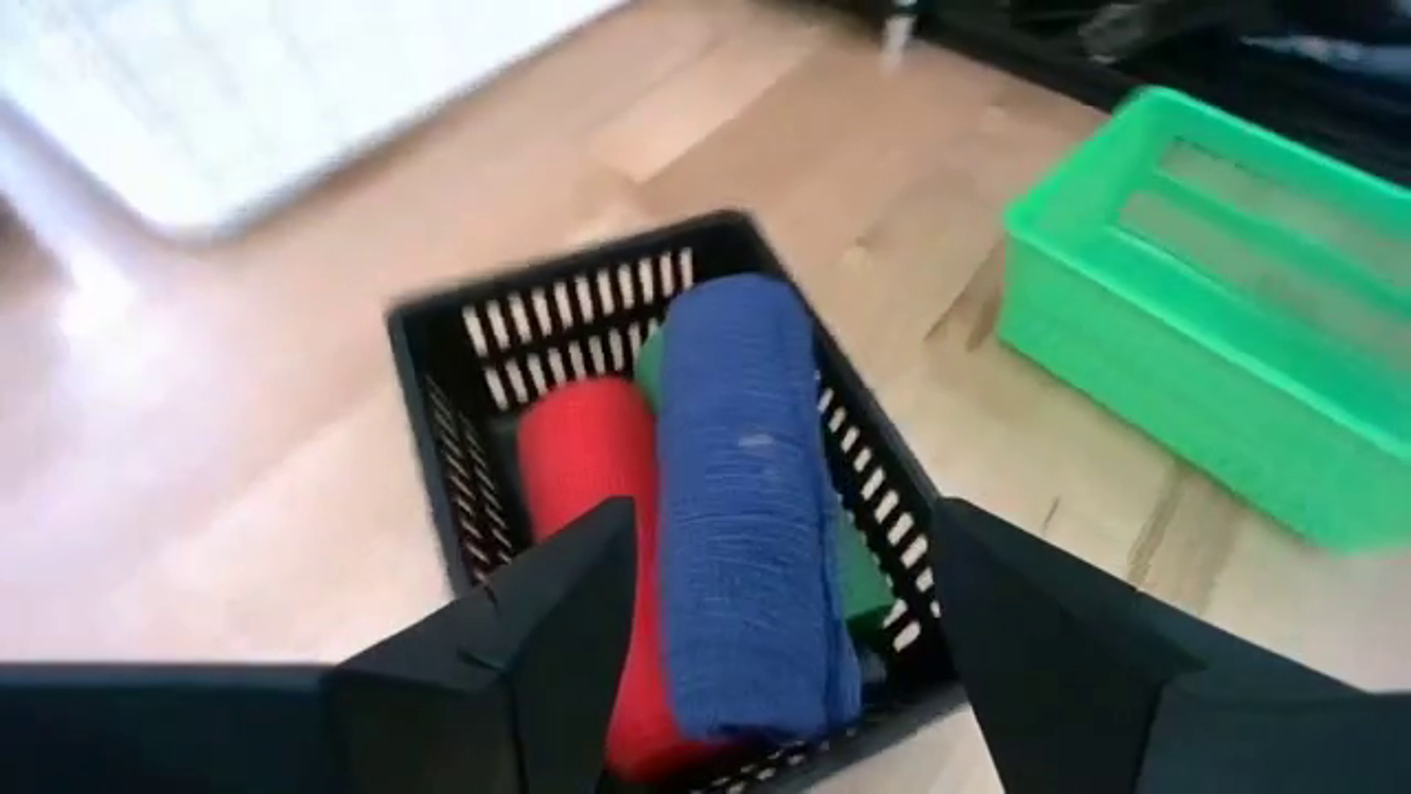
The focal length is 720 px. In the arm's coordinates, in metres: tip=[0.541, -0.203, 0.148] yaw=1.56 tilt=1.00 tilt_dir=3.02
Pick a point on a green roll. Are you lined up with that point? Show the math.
Green roll: at (858, 578)
Going straight down, the gripper lands at: (725, 635)
Gap right in the image ≈ 0.039 m
Gap up in the image ≈ 0.023 m
Image right, in the arm's axes = (cos(yaw), sin(yaw)) = (cos(1.56), sin(1.56)) = (0.011, 1.000)
Image up, in the arm's axes = (-sin(yaw), cos(yaw)) = (-1.000, 0.011)
Move = gap right · image right + gap up · image up = 0.039 · (0.011, 1.000) + 0.023 · (-1.000, 0.011) = (-0.023, 0.039) m
Goal = tip + move = (0.541, -0.203) + (-0.023, 0.039) = (0.518, -0.164) m
Distance to move = √((-0.023)² + 0.039²) = 0.045 m
Lined up (within 0.02 m)? 0.045 ≥ 0.02, so no
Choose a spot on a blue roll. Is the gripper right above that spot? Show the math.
Blue roll: at (741, 497)
Going straight down, the gripper lands at: (725, 635)
Gap right in the image ≈ 0.004 m
Gap up in the image ≈ 0.029 m
Image right, in the arm's axes = (cos(yaw), sin(yaw)) = (cos(1.56), sin(1.56)) = (0.011, 1.000)
Image up, in the arm's axes = (-sin(yaw), cos(yaw)) = (-1.000, 0.011)
Move = gap right · image right + gap up · image up = 0.004 · (0.011, 1.000) + 0.029 · (-1.000, 0.011) = (-0.029, 0.004) m
Goal = tip + move = (0.541, -0.203) + (-0.029, 0.004) = (0.512, -0.199) m
Distance to move = √((-0.029)² + 0.004²) = 0.029 m
Lined up (within 0.02 m)? 0.029 ≥ 0.02, so no
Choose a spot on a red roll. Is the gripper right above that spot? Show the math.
Red roll: at (578, 477)
Going straight down, the gripper lands at: (725, 635)
Gap right in the image ≈ -0.035 m
Gap up in the image ≈ 0.049 m
Image right, in the arm's axes = (cos(yaw), sin(yaw)) = (cos(1.56), sin(1.56)) = (0.011, 1.000)
Image up, in the arm's axes = (-sin(yaw), cos(yaw)) = (-1.000, 0.011)
Move = gap right · image right + gap up · image up = -0.035 · (0.011, 1.000) + 0.049 · (-1.000, 0.011) = (-0.049, -0.034) m
Goal = tip + move = (0.541, -0.203) + (-0.049, -0.034) = (0.492, -0.237) m
Distance to move = √((-0.049)² + (-0.034)²) = 0.060 m
Lined up (within 0.02 m)? 0.060 ≥ 0.02, so no
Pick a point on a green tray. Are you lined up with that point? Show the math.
Green tray: at (1215, 287)
Going straight down, the gripper lands at: (725, 635)
Gap right in the image ≈ 0.205 m
Gap up in the image ≈ 0.155 m
Image right, in the arm's axes = (cos(yaw), sin(yaw)) = (cos(1.56), sin(1.56)) = (0.011, 1.000)
Image up, in the arm's axes = (-sin(yaw), cos(yaw)) = (-1.000, 0.011)
Move = gap right · image right + gap up · image up = 0.205 · (0.011, 1.000) + 0.155 · (-1.000, 0.011) = (-0.153, 0.207) m
Goal = tip + move = (0.541, -0.203) + (-0.153, 0.207) = (0.388, 0.004) m
Distance to move = √((-0.153)² + 0.207²) = 0.257 m
Lined up (within 0.02 m)? 0.257 ≥ 0.02, so no
